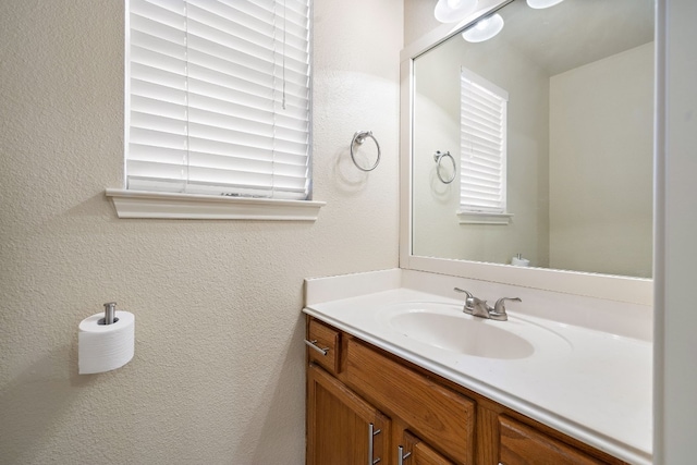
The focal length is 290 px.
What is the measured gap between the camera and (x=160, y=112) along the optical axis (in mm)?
894

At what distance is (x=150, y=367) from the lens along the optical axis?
87cm

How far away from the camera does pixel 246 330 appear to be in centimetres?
103

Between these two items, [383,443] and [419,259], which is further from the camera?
[419,259]

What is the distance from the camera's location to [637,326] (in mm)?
802

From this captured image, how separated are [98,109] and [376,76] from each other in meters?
1.07

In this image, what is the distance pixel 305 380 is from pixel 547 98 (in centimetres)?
141

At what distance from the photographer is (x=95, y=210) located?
792 mm

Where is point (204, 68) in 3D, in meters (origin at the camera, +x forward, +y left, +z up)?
(0.96, 0.47, 0.54)

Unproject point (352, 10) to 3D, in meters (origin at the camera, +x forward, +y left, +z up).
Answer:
(1.28, -0.02, 0.97)

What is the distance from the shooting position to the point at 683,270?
33 centimetres

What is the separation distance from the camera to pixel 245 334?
103 centimetres

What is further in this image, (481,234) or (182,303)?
(481,234)

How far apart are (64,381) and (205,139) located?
30.6 inches

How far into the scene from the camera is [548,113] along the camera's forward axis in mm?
1055

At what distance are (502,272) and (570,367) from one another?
46 cm

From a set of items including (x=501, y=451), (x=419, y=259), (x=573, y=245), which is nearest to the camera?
(x=501, y=451)

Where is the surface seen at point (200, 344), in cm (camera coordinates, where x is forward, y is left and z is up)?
(94, 48, -36)

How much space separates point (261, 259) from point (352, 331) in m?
0.42

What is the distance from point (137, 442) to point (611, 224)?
1566mm

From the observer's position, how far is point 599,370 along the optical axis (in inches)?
25.3

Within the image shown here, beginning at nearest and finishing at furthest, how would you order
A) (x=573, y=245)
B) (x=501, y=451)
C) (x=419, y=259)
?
1. (x=501, y=451)
2. (x=573, y=245)
3. (x=419, y=259)

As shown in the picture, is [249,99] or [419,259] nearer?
[249,99]
